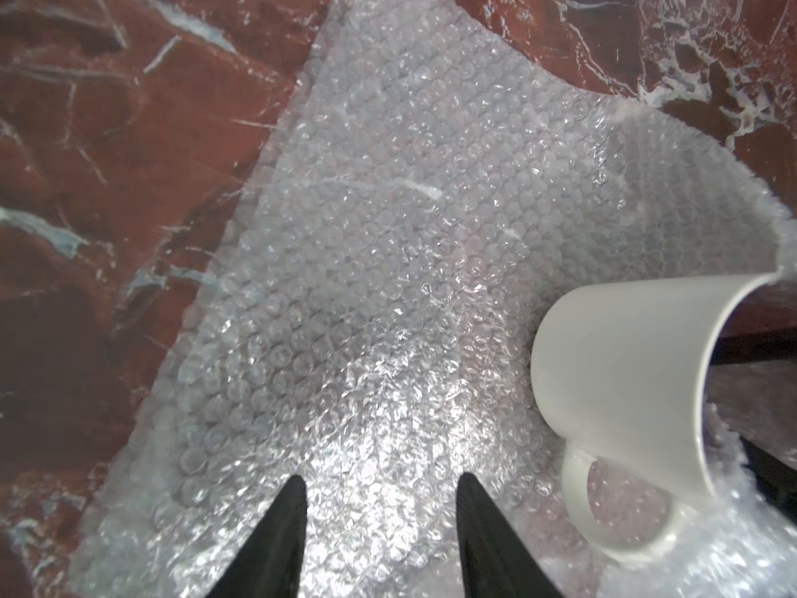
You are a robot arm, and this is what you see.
- With x increasing rightward, is the step dx from the image centre to the white mug positive?
= yes
- Suppose the image is cut down the middle and the two halves trade places. Would the white mug then sit in the right-hand half?
= no
